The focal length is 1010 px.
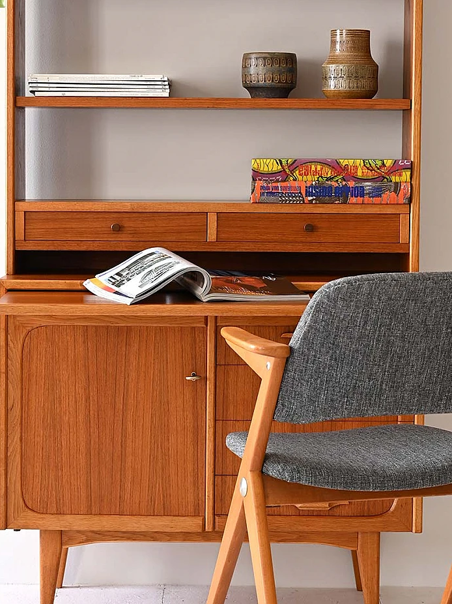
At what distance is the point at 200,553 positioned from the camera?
2.71 metres

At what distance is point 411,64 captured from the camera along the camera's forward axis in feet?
7.96

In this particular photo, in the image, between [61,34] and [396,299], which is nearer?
[396,299]

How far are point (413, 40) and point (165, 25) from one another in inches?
25.8

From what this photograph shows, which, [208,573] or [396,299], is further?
[208,573]

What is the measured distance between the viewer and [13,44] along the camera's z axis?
2.38 meters

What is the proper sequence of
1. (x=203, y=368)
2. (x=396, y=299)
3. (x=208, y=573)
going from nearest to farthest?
1. (x=396, y=299)
2. (x=203, y=368)
3. (x=208, y=573)

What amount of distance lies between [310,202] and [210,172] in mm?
339

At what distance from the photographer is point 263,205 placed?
243 centimetres

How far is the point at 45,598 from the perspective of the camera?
2441 millimetres

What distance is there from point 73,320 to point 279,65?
795 millimetres

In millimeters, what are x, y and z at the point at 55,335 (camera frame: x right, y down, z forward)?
(-385, 75, 2284)

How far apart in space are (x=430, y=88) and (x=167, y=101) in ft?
2.32

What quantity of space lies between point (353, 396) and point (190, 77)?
3.71 feet

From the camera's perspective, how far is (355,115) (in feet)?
8.65

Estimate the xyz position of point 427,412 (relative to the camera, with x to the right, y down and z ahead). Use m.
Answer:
(0.37, 0.20, 1.88)

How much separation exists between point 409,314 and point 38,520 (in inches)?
40.8

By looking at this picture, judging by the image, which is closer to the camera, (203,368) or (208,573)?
(203,368)

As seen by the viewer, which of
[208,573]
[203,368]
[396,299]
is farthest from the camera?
[208,573]

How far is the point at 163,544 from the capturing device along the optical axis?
272cm

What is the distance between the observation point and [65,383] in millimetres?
2299

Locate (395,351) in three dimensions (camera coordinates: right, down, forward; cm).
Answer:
(30, 9, 182)

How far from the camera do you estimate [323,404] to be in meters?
1.85
